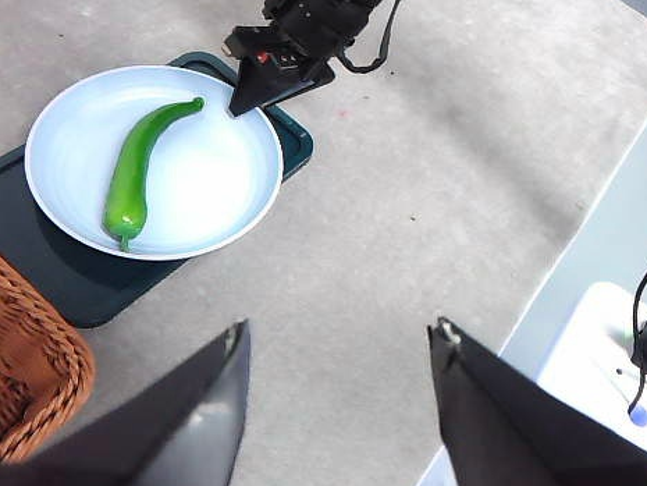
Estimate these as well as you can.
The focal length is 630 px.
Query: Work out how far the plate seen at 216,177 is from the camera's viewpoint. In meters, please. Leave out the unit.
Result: 0.550
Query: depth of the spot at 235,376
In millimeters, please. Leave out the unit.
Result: 116
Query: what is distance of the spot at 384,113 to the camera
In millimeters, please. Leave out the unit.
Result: 638
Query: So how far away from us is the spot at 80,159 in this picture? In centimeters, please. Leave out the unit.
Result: 53.0
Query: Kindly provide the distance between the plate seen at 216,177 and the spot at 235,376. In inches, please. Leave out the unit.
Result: 17.6
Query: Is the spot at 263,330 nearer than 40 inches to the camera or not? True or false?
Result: True.
